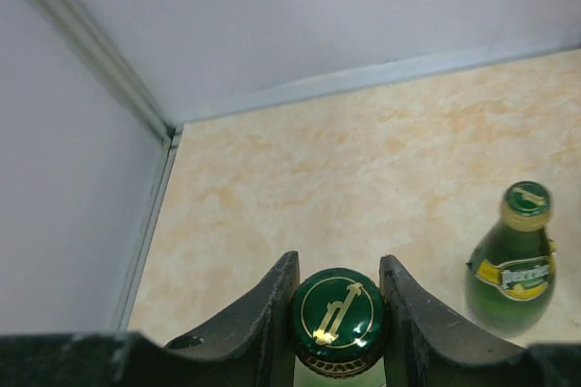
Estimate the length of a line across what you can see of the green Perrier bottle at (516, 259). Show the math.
Real size ≈ 5.6 cm
Edge pixels: (470, 259), (553, 259)
Size in pixels = 553 - 470 = 83 px
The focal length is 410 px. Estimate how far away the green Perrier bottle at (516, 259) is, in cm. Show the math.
Depth = focal length * real size / size in pixels = 410 * 5.6 / 83 = 27.7 cm
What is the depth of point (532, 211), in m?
0.23
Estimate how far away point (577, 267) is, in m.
0.39
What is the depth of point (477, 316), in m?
0.34
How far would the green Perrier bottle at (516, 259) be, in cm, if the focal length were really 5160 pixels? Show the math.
Depth = focal length * real size / size in pixels = 5160 * 5.6 / 83 = 348.1 cm
